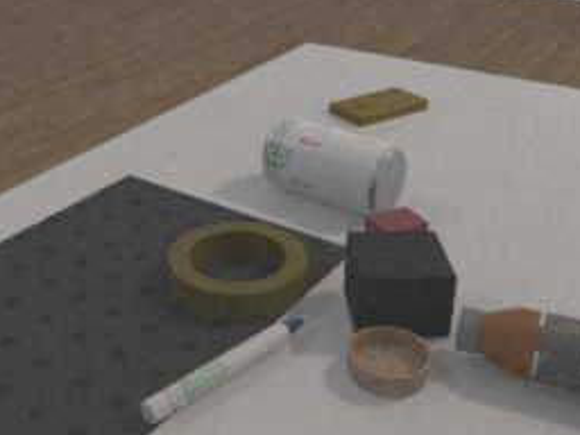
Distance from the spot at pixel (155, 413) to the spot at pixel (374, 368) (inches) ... 5.9
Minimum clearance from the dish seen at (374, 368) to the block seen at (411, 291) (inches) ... 0.3
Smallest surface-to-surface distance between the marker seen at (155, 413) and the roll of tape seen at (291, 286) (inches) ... 0.8
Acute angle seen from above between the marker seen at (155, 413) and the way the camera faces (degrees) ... 42
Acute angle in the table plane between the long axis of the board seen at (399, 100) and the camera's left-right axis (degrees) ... 36
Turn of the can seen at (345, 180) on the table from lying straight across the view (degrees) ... 35
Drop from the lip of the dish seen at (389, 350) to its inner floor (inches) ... 0.5
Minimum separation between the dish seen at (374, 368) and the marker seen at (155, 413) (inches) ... 1.6
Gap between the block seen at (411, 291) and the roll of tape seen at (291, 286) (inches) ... 1.1
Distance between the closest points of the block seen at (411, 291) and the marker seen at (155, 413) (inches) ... 1.3
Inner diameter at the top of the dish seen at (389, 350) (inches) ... 2.0
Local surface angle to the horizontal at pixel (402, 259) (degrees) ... 0
